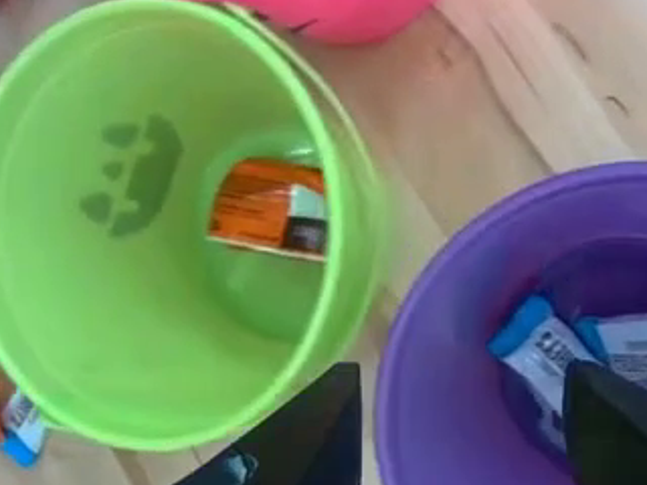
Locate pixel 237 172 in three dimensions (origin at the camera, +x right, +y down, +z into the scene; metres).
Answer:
(-0.039, -0.032, 0.319)

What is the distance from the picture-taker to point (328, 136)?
0.198 m

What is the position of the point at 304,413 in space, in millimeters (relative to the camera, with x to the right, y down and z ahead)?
(-2, 21, 82)

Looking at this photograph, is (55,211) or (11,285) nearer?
(11,285)

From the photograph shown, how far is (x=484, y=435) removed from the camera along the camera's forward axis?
0.256 metres

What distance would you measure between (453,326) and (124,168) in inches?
6.44

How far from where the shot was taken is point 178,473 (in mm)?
357

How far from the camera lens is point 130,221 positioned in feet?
1.035

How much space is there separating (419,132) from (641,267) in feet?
0.383

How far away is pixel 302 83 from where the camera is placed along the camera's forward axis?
0.669 ft

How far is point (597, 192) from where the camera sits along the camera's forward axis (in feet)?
0.596

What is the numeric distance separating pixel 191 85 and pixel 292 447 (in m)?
0.233

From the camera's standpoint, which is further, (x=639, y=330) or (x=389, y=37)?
(x=389, y=37)

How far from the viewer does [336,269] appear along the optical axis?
0.645 ft

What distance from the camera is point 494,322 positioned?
0.280 metres

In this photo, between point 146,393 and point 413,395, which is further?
point 146,393

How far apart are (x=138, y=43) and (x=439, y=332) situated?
14.8 centimetres

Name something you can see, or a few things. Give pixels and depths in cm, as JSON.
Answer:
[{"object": "orange candy", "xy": [269, 207], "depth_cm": 30.6}]
